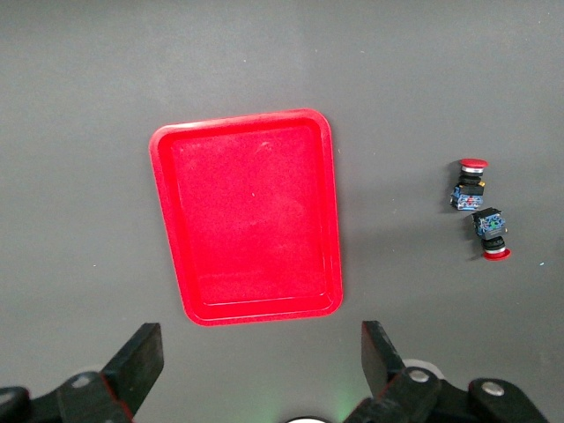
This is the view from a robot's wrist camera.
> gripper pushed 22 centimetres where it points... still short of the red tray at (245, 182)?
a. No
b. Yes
b
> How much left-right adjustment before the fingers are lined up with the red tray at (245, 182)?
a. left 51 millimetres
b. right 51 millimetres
a
